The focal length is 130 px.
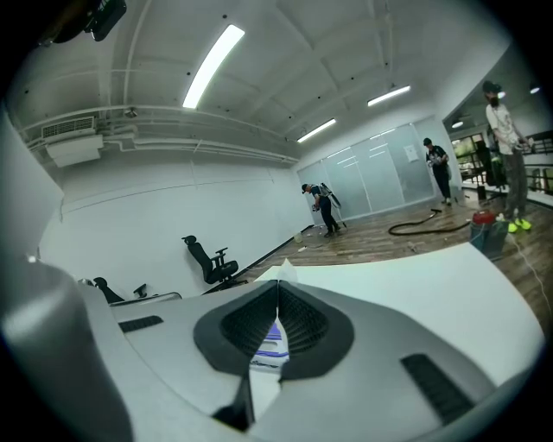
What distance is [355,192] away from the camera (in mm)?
3708

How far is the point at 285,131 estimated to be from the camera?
3.58 meters

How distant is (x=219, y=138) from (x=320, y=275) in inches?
135.90

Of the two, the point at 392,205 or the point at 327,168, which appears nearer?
the point at 392,205

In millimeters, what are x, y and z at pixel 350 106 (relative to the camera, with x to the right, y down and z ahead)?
(2280, -3552, 3030)

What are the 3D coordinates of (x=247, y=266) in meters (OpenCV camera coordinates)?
(-0.663, 1.032, 2.709)

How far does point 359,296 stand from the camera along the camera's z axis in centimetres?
28.2

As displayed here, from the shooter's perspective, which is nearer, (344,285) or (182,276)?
(344,285)

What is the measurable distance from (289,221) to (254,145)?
250.2cm

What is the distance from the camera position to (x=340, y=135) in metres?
3.55

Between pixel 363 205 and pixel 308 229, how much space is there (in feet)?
6.66

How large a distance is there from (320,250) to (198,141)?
3077 millimetres

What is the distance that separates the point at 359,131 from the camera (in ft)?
10.35

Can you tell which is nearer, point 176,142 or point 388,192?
point 176,142

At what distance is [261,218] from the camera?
3.31m

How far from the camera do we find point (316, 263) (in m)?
2.03

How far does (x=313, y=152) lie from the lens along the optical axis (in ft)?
13.92
